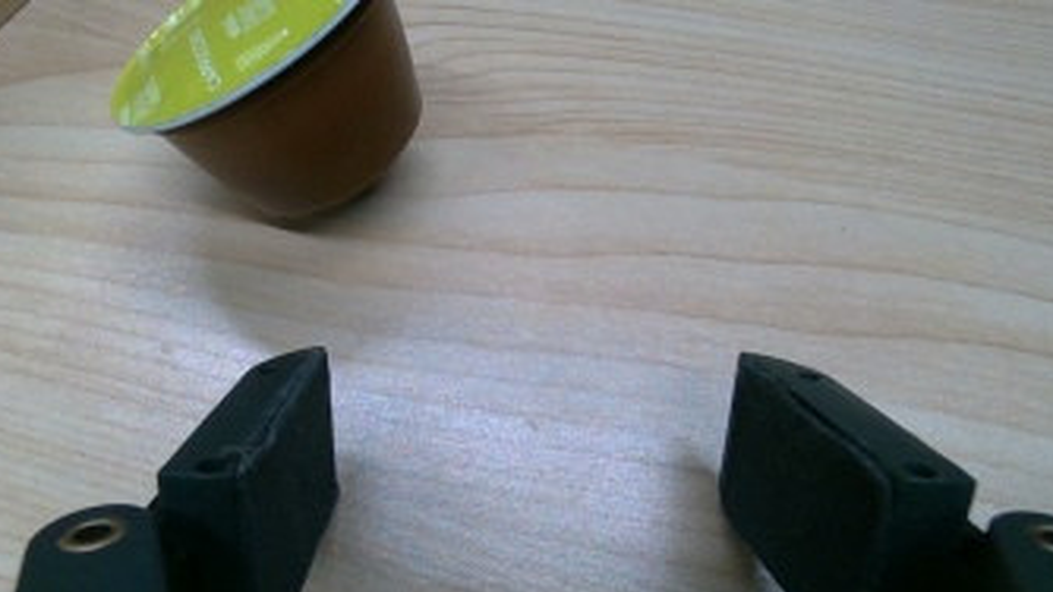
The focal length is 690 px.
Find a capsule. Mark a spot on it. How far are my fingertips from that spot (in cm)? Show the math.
Where the fingertips would meet: at (529, 417), depth ≈ 11.2 cm
Capsule: at (282, 96), depth ≈ 9.6 cm
Forward = object depth - fingertip depth = 9.6 - 11.2 = -1.6 cm
Right of the fingertips ≈ -3.6 cm
Down from the fingertips ≈ -4.6 cm
Straight-line distance = √(forward² + right² + down²) = √((-1.6)² + (-3.6)² + (-4.6)²) = 6.1 cm
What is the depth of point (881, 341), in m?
0.120
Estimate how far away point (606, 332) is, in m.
0.120
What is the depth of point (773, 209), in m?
0.135
